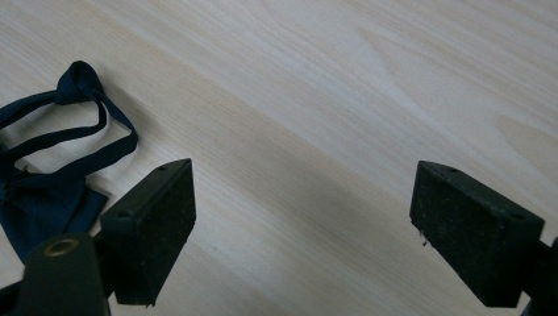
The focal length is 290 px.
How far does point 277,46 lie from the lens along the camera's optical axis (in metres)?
0.161

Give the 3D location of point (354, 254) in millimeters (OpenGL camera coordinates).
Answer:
(41, -52, -152)

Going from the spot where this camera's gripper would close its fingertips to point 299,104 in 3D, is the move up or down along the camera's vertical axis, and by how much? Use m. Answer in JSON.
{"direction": "up", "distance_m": 0.036}

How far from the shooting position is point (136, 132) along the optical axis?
0.165m

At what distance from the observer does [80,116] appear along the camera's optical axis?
17.0 centimetres

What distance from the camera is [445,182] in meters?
0.080

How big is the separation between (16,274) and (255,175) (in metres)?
0.155

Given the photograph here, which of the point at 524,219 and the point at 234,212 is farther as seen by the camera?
the point at 234,212

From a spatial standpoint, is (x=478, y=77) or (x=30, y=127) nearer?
(x=478, y=77)

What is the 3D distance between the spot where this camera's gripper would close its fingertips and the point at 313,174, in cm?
4.6

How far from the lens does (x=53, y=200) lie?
16.4 cm

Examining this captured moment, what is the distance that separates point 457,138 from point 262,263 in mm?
124

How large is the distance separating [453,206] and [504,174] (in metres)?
0.100

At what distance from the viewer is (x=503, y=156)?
0.148m

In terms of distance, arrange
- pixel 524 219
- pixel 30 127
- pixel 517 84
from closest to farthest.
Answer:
pixel 524 219, pixel 517 84, pixel 30 127

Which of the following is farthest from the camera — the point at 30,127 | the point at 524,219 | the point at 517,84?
the point at 30,127

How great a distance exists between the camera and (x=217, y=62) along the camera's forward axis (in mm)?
165

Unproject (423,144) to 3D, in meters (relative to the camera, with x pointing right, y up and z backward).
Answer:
(0.077, 0.007, -0.152)

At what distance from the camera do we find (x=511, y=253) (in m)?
0.063

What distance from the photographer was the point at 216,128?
0.532ft

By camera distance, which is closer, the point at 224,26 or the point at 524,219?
the point at 524,219

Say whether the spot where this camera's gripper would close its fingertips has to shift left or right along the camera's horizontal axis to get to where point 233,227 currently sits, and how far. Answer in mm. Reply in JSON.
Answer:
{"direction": "left", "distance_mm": 34}

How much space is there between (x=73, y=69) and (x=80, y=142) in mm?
43

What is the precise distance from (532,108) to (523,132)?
0.013 metres

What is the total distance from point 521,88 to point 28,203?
278 mm

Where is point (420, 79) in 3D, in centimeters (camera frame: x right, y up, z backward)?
(7.5, 4.1, -15.1)

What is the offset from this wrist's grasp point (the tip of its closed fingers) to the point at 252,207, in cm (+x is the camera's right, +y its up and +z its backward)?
(-2.3, -2.1, -4.6)
